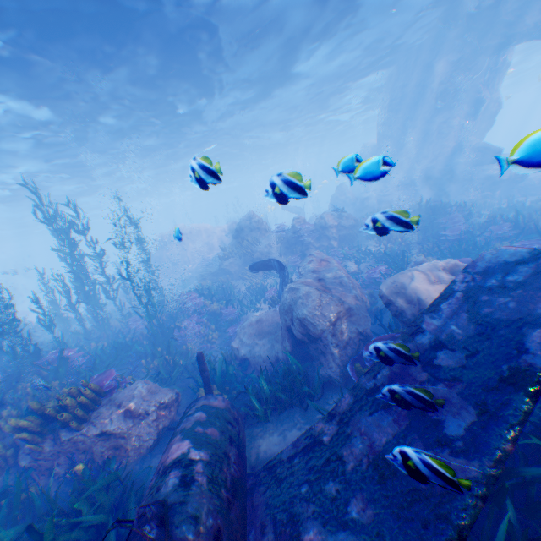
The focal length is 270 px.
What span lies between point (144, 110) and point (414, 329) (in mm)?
20144

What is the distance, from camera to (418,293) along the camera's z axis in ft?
20.7

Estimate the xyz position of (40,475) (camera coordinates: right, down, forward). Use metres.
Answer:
(-5.01, 4.46, 5.88)

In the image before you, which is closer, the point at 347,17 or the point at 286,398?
the point at 286,398

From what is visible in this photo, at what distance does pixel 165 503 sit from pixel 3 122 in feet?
66.3

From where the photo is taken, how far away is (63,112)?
15164 mm

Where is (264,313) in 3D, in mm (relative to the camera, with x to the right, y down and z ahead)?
(-250, 1683, 10664)

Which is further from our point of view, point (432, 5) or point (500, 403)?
point (432, 5)

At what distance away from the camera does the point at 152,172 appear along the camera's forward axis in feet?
107

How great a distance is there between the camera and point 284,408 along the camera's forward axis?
6.30 m

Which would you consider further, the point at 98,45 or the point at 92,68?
the point at 92,68

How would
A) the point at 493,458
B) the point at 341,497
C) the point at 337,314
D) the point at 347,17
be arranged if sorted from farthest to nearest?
the point at 347,17
the point at 337,314
the point at 341,497
the point at 493,458

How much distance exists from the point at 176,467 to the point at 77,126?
68.3 ft

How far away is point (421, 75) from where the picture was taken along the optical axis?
20.6 metres

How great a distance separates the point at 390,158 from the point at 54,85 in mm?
26249

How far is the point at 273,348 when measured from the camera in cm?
861

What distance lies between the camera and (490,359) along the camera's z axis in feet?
11.5

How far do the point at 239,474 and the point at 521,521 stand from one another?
365 centimetres

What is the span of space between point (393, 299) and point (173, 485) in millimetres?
5611

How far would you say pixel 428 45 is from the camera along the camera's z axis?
62.9ft

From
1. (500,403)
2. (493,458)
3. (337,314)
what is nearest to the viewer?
(493,458)

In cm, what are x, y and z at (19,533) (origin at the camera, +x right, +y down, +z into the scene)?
(-393, 413, 424)

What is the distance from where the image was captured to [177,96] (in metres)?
17.0
